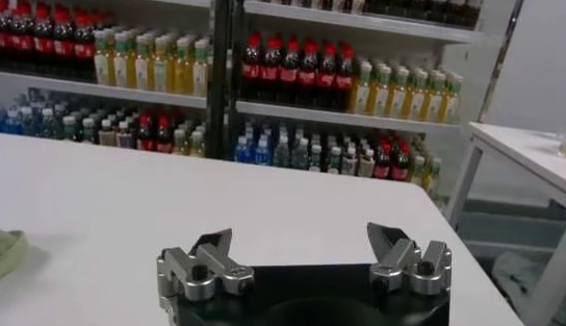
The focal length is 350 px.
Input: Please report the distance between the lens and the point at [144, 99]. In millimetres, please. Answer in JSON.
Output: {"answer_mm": 1306}
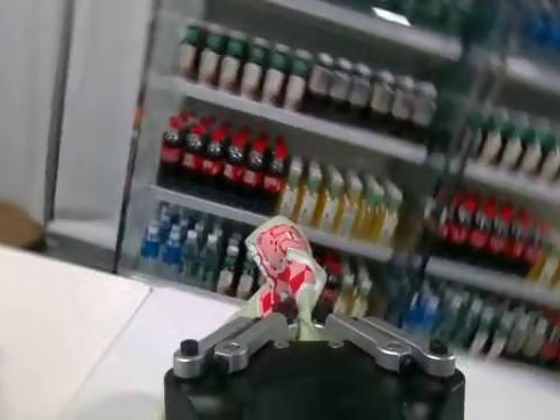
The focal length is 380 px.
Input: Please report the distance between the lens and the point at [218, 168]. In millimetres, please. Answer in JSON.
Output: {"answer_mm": 1264}
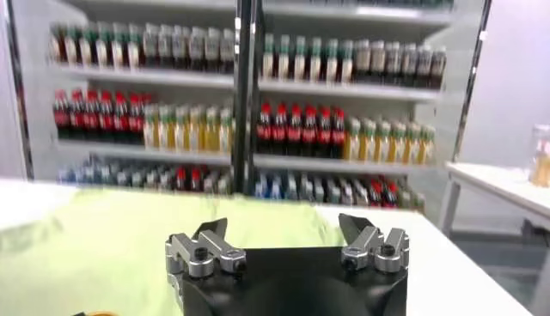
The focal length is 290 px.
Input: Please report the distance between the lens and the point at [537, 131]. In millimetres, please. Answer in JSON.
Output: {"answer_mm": 940}
